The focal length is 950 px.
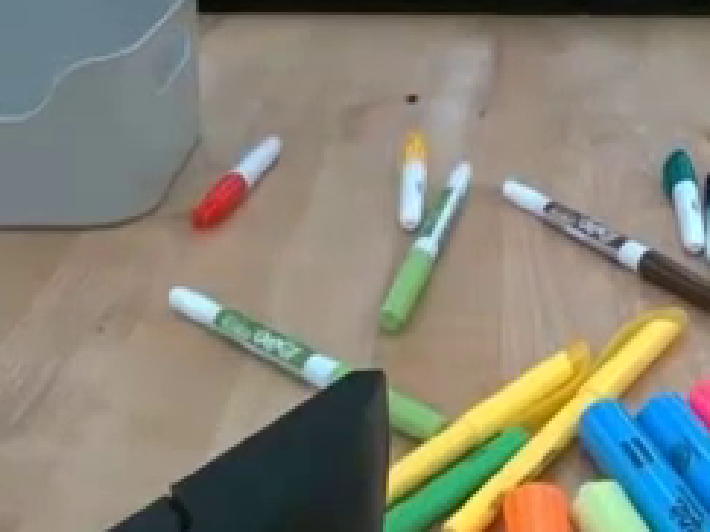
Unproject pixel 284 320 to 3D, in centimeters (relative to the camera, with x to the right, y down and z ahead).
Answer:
(-2.6, 2.1, 38.6)

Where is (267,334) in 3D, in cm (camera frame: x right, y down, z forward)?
(-3.1, 2.5, 36.2)

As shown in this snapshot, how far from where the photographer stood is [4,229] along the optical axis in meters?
0.467

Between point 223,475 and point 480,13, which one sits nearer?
point 223,475

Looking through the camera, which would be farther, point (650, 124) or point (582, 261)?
point (650, 124)

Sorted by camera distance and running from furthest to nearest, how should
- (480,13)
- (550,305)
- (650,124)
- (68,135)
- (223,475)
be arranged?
1. (480,13)
2. (650,124)
3. (68,135)
4. (550,305)
5. (223,475)

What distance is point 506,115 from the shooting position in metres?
0.547

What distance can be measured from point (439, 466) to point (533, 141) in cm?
26.2

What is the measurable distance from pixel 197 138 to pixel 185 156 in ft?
0.087

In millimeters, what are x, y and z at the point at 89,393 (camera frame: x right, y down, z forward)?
(-92, 45, 356)

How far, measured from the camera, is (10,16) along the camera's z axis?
54.2cm

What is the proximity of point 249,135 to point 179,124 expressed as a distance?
57mm

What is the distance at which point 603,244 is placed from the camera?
1.330 feet

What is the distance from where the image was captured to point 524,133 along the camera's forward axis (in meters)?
0.525

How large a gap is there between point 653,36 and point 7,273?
1.511 ft

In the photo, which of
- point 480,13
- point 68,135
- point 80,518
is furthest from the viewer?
point 480,13

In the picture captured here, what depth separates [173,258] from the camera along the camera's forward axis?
1.422 feet

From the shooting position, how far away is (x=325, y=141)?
533 mm

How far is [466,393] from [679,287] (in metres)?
0.103

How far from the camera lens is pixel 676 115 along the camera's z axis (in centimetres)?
53.3

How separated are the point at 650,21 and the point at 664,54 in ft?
0.250

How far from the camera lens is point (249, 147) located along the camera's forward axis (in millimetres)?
531

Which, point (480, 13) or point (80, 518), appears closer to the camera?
point (80, 518)
